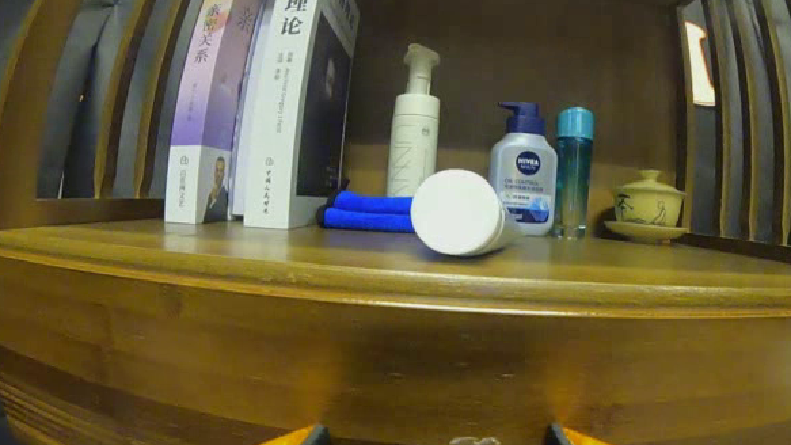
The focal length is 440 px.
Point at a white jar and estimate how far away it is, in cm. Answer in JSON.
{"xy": [459, 213], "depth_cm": 18.0}
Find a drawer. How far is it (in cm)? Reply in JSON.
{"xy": [438, 392], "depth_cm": 13.7}
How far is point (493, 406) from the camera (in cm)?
13.8
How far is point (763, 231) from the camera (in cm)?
33.8
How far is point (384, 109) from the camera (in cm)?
47.3
